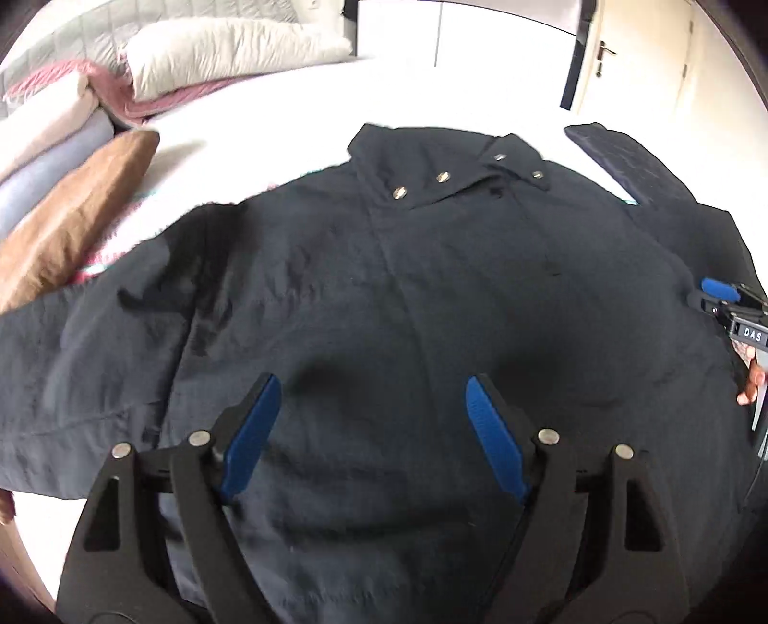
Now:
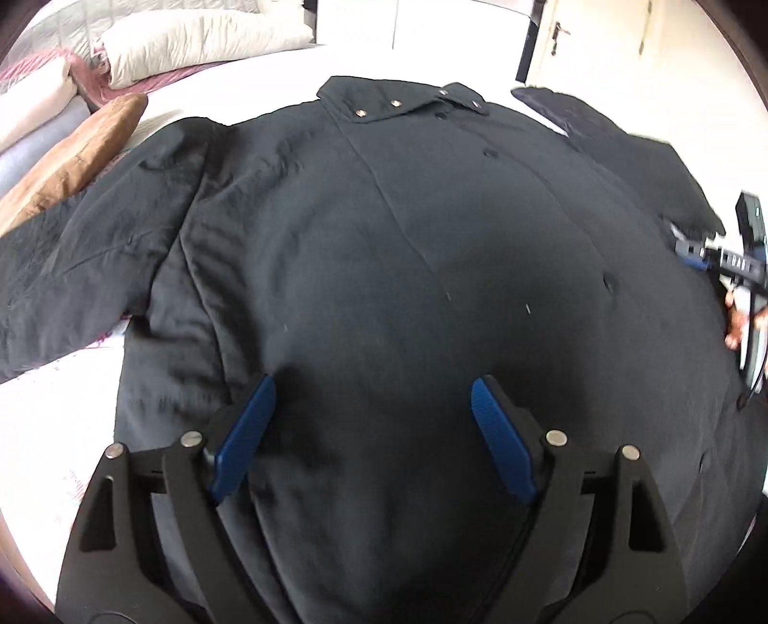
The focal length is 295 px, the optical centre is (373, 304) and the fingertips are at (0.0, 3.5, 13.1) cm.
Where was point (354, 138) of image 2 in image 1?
[387, 241]
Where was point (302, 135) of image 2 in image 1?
[323, 234]
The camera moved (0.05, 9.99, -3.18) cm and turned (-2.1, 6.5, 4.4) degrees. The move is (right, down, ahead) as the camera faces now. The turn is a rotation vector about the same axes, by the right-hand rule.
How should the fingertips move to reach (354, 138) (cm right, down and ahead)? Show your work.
Same point in image 1: (387, 241)
Lens distortion: too large to triangulate
Estimated depth ≈ 22.7 cm
Right of the camera ≈ -1.6 cm
Down from the camera ≈ -14.4 cm
Offset = (right, down, depth) − fingertips = (-1.6, -14.4, 22.7) − (0.0, 3.5, 13.1) = (-1.6, -17.9, 9.6) cm
Would the fingertips close on that exact spot? no
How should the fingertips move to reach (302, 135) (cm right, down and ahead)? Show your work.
Same point in image 1: (323, 234)
Lens distortion: too large to triangulate
Estimated depth ≈ 22.6 cm
Right of the camera ≈ -6.3 cm
Down from the camera ≈ -15.0 cm
Offset = (right, down, depth) − fingertips = (-6.3, -15.0, 22.6) − (0.0, 3.5, 13.1) = (-6.3, -18.5, 9.5) cm
Would the fingertips close on that exact spot? no
